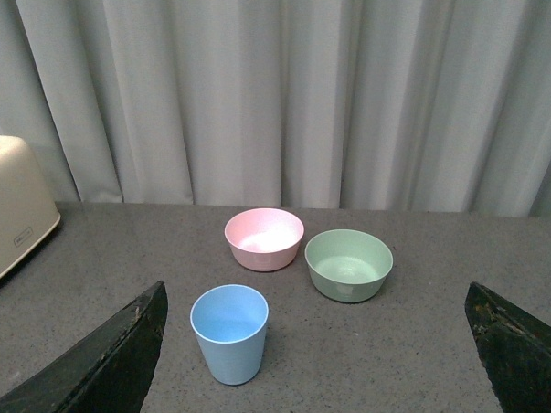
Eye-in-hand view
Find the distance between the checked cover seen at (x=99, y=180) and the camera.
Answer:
Not found
Where in the image can you see the curtain?
Answer:
(x=279, y=97)
What's the straight distance from the surface at (x=90, y=97) over to the surface at (x=223, y=130)?
Answer:
22.0 centimetres
What's the depth to the surface at (x=373, y=386)?
Answer:
36.7 centimetres
